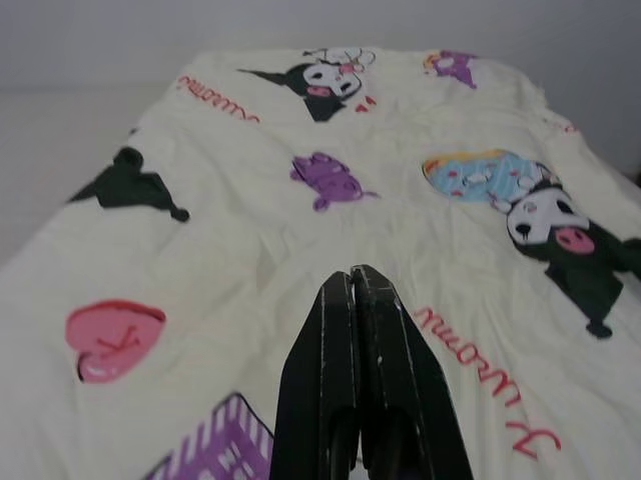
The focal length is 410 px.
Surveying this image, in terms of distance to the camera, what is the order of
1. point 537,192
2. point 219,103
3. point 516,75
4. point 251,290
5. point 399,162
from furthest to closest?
point 516,75
point 219,103
point 399,162
point 537,192
point 251,290

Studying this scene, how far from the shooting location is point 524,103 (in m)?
0.674

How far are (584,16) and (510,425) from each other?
2.971 feet

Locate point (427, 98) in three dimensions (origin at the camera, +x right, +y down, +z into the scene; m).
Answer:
(0.170, -0.239, 0.679)

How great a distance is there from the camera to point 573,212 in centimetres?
46.9

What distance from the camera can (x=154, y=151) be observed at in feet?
1.626

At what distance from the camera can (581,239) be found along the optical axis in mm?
439

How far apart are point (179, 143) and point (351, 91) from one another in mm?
314

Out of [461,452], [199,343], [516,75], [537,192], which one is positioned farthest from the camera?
[516,75]

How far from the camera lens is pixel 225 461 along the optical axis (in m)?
0.254

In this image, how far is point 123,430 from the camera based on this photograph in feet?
0.863

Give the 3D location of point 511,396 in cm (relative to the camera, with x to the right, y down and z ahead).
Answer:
(14.5, 12.0, 31.9)

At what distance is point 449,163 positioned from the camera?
55.0cm

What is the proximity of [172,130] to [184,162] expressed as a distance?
80 mm

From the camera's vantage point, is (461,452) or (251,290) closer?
(461,452)

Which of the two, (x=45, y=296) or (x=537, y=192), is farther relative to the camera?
(x=537, y=192)

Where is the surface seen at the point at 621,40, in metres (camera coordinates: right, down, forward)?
(0.644, -0.440, 0.888)

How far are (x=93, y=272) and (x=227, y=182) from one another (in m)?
0.179

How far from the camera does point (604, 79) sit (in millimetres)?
948

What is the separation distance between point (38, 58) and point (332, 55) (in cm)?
57.2

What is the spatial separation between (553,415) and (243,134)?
47.4cm

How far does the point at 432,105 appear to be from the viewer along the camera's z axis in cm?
66.7

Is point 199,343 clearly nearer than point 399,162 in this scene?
Yes
